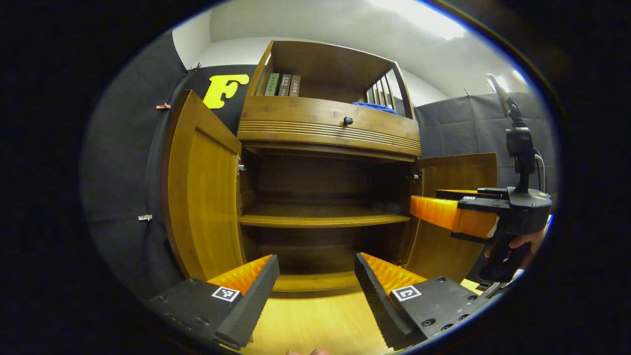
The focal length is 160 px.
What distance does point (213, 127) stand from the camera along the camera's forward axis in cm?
16.5

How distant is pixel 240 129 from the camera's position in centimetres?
35.5

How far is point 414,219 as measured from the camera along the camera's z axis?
0.451m

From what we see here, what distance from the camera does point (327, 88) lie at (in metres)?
0.799

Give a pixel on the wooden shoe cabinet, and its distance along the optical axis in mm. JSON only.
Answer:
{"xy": [328, 130], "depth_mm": 400}

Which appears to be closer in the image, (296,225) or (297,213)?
(296,225)

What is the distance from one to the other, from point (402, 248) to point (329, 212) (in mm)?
337

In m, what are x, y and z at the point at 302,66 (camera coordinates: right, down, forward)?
(-0.068, -0.644, 0.632)

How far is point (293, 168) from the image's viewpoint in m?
0.751

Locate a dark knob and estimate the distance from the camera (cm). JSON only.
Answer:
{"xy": [347, 120], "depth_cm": 39.2}

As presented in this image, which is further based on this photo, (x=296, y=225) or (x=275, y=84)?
(x=275, y=84)

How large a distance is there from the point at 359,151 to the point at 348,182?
0.395 meters

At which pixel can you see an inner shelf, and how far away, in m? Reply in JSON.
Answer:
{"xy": [321, 217], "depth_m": 0.481}

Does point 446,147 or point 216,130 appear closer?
point 216,130

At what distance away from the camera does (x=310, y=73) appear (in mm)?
693

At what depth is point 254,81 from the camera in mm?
390

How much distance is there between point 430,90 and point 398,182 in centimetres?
162.0

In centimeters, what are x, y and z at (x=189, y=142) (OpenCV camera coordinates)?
(-12.1, -3.9, 11.5)

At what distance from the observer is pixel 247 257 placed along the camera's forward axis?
39.1 cm

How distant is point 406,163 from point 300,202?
507mm
